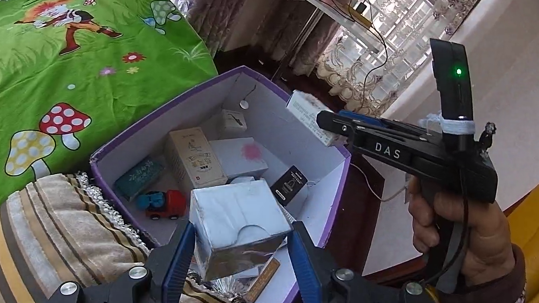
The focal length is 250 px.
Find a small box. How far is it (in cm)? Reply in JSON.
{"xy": [194, 164], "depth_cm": 32.7}
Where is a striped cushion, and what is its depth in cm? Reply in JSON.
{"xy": [48, 235], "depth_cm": 11.5}
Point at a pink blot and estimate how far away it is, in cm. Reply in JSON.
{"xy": [251, 151], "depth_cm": 40.8}
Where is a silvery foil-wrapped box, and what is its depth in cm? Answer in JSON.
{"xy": [240, 223], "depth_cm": 10.7}
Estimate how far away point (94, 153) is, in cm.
21.0
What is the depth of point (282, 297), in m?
0.23
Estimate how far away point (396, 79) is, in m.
1.32
